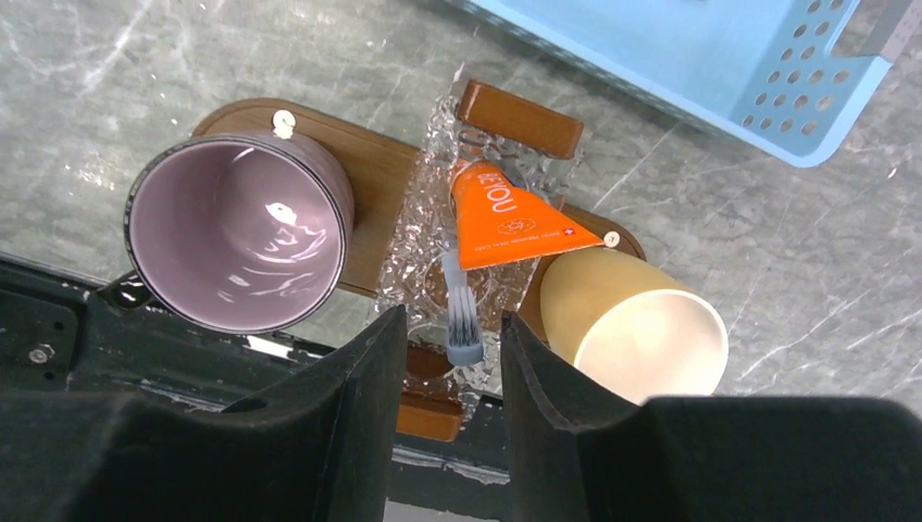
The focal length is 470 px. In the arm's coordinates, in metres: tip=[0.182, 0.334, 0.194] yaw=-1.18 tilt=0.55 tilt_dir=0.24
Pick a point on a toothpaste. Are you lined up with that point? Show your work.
Toothpaste: at (513, 228)
Where the gripper would land: (451, 318)
Offset right in the image ≈ 0.023 m
Offset up in the image ≈ 0.023 m
Image right, in the arm's axes = (cos(yaw), sin(yaw)) = (cos(-1.18), sin(-1.18)) = (0.381, -0.925)
Image up, in the arm's axes = (-sin(yaw), cos(yaw)) = (0.925, 0.381)
Move = offset right * image right + offset up * image up = 0.023 * (0.381, -0.925) + 0.023 * (0.925, 0.381) = (0.030, -0.013) m
Goal = tip + move = (0.182, 0.334) + (0.030, -0.013) = (0.212, 0.321) m
Length of the move = sqrt(0.030^2 + (-0.013)^2) = 0.033 m
Lined up (within 0.02 m)? 0.033 >= 0.02, so no
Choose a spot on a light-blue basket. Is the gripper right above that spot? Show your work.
Light-blue basket: at (727, 62)
Where the gripper would land: (451, 318)
Offset right in the image ≈ 0.195 m
Offset up in the image ≈ 0.090 m
Image right, in the arm's axes = (cos(yaw), sin(yaw)) = (cos(-1.18), sin(-1.18)) = (0.381, -0.925)
Image up, in the arm's axes = (-sin(yaw), cos(yaw)) = (0.925, 0.381)
Move = offset right * image right + offset up * image up = 0.195 * (0.381, -0.925) + 0.090 * (0.925, 0.381) = (0.158, -0.146) m
Goal = tip + move = (0.182, 0.334) + (0.158, -0.146) = (0.340, 0.188) m
Length of the move = sqrt(0.158^2 + (-0.146)^2) = 0.215 m
Lined up (within 0.02 m)? 0.215 >= 0.02, so no
